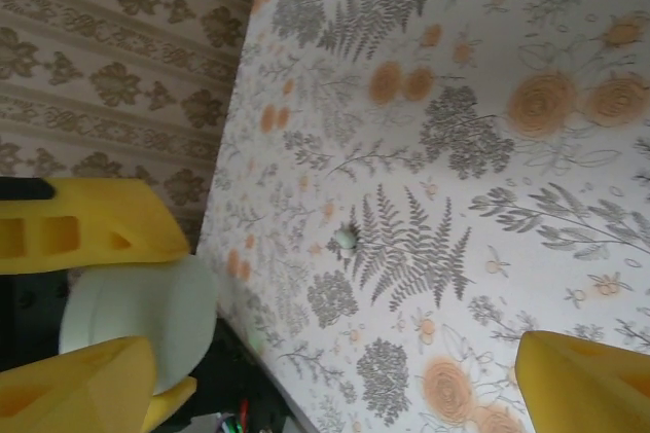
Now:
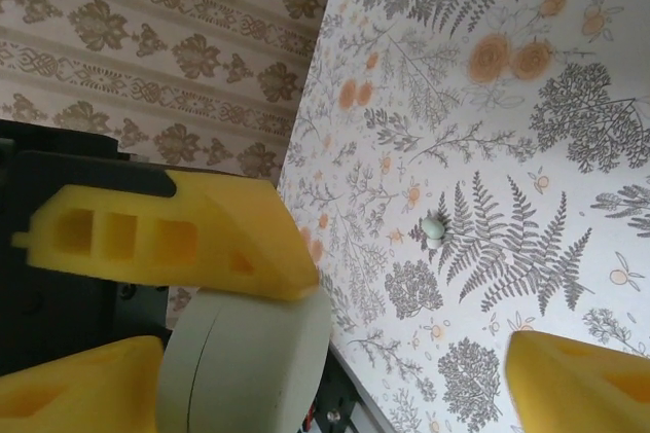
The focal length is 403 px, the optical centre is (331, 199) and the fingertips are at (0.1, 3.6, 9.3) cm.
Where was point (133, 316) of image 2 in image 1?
[32, 322]
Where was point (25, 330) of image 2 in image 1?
out of view
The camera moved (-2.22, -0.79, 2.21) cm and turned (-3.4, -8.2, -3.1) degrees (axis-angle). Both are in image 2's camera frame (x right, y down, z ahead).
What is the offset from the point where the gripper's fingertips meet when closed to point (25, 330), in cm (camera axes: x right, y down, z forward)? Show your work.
Same point in image 1: out of view, so can't triangulate
Depth ≈ 11.1 cm
Right of the camera ≈ -8.6 cm
Down from the camera ≈ 3.7 cm
From the fingertips = (right, down, depth) - fingertips = (-8.6, 3.7, 11.1) - (0.1, 3.6, 9.3) = (-8.7, 0.1, 1.8) cm
Between the fingers? no
